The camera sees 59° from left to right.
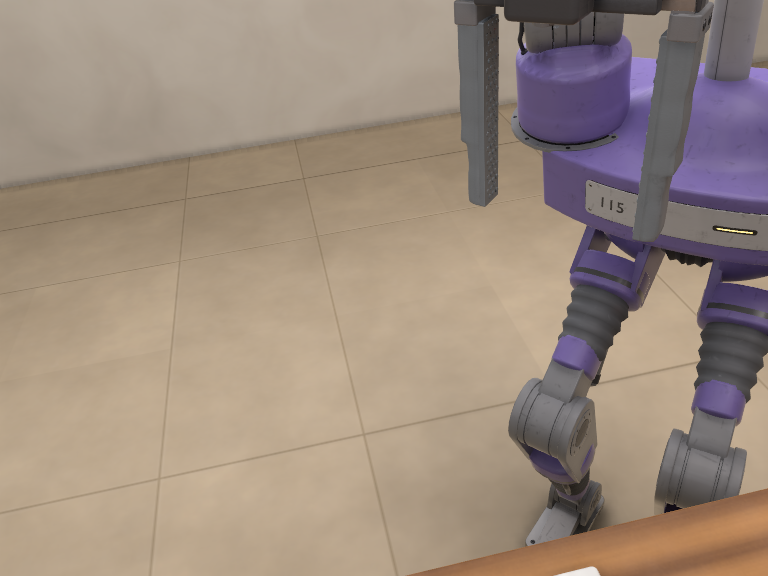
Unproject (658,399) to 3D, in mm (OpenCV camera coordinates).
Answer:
(614, 249, 1506)

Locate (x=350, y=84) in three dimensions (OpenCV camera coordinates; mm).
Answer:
(-141, -856, 2832)

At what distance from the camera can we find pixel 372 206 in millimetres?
2362

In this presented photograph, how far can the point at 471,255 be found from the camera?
205.0 centimetres

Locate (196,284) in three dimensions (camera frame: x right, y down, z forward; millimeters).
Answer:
(-574, -11, 2062)

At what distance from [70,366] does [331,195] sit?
42.29 inches

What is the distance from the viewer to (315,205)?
240.7cm

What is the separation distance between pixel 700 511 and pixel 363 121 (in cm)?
269.1

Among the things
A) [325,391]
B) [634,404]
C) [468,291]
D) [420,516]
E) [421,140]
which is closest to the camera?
[420,516]

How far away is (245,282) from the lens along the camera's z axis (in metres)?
2.046

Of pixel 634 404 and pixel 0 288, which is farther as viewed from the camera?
pixel 0 288

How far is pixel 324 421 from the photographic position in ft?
5.076

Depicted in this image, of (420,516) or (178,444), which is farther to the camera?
(178,444)

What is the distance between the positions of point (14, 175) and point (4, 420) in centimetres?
148.9

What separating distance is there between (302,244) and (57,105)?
1255mm

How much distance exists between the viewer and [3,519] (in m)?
1.406

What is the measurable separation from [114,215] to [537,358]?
1.669 m

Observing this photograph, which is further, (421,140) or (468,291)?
(421,140)

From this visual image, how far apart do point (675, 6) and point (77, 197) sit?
8.964ft

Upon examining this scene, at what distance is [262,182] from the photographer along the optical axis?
2.601m

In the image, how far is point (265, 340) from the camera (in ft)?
5.934

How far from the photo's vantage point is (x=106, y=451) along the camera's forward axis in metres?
1.535

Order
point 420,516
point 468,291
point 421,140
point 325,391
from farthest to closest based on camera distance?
point 421,140 > point 468,291 > point 325,391 > point 420,516
